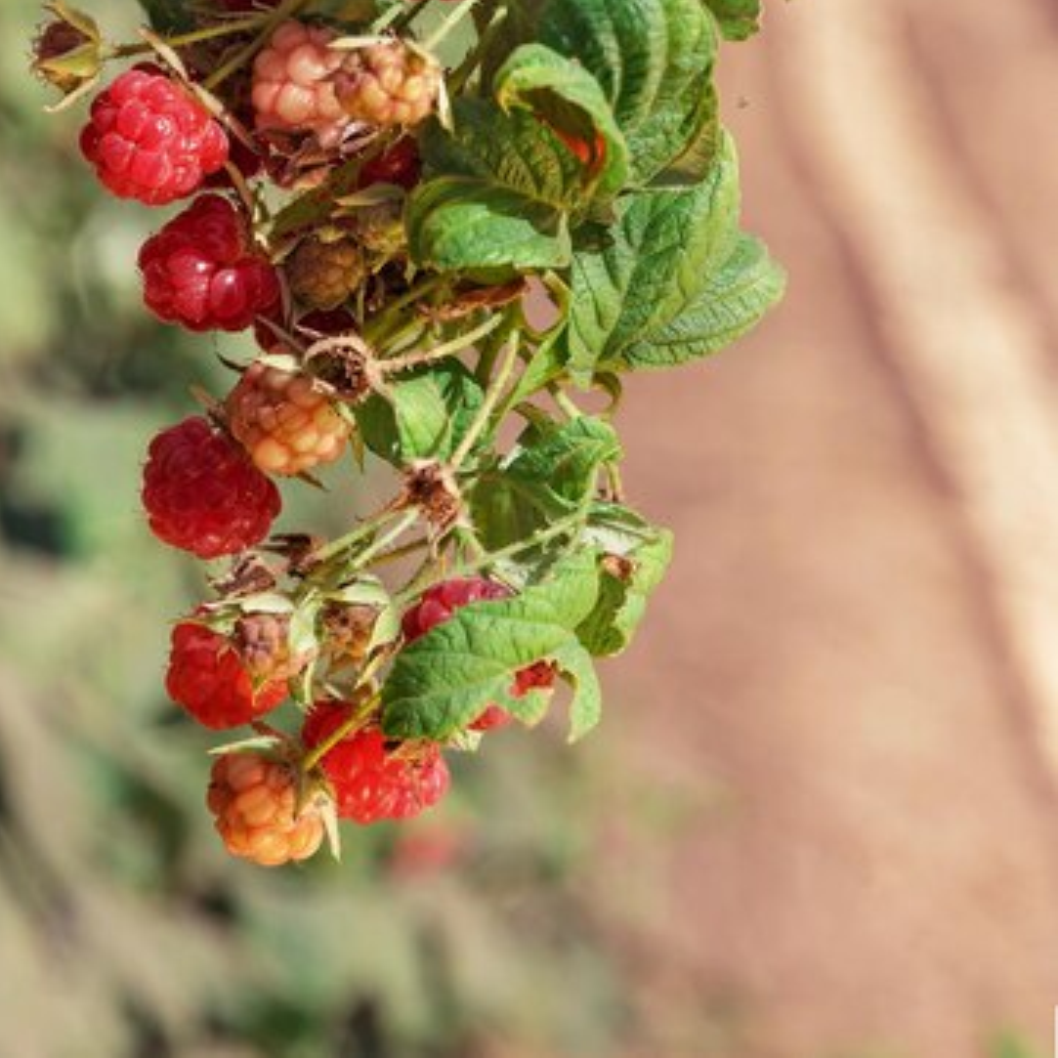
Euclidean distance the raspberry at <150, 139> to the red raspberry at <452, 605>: 8.2 centimeters
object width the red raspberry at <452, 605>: 1.9 centimeters
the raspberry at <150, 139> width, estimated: 1.8 centimeters
